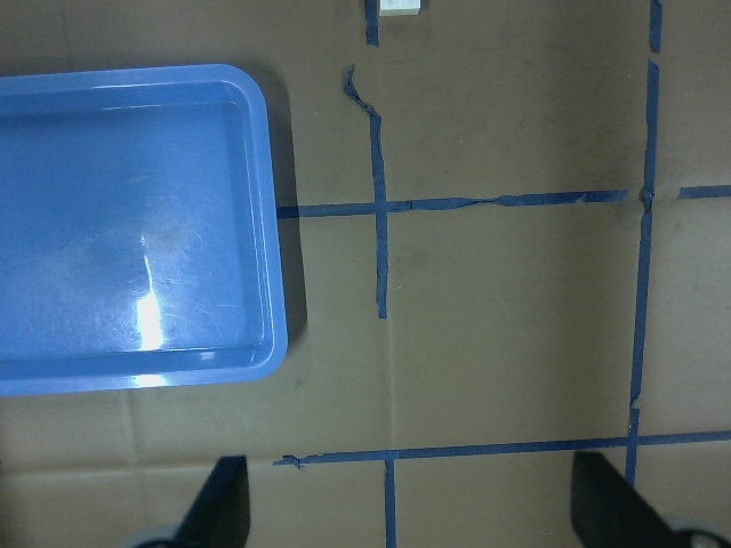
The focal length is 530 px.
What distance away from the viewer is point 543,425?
0.511 m

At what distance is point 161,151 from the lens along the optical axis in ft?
1.487

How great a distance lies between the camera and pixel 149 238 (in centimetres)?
46.8

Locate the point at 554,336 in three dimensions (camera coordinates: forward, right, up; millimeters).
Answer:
(493, 173, -58)

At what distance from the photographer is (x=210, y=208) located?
1.521 ft

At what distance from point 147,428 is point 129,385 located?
0.217 feet

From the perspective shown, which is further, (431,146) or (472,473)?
(472,473)

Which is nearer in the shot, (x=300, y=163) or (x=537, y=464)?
(x=300, y=163)

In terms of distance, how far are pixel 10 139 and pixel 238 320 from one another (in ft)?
0.805

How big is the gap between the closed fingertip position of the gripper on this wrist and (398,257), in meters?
0.324

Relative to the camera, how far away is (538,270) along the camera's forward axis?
480 millimetres

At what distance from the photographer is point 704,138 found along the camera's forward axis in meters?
0.459

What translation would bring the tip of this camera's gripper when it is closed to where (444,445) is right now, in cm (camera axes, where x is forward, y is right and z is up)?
(35.4, 6.3, -10.9)

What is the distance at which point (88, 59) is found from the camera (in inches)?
17.31

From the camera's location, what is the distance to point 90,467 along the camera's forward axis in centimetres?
51.3

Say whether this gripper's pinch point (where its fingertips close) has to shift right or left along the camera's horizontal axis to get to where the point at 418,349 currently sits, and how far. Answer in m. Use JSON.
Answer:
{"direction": "right", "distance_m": 0.035}

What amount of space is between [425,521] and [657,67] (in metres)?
0.468

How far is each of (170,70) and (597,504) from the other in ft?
1.351

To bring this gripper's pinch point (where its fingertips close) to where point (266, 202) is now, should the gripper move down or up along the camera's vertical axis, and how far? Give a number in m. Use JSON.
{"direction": "up", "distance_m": 0.116}

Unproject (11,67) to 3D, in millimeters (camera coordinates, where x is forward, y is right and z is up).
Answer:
(441, -298, 173)

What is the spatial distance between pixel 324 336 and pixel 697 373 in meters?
0.355

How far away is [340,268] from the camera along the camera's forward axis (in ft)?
1.565

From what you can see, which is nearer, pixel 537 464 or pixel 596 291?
pixel 596 291

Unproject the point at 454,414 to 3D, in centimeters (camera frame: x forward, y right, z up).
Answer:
(50.7, 8.2, -13.5)

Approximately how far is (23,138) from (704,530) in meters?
0.745
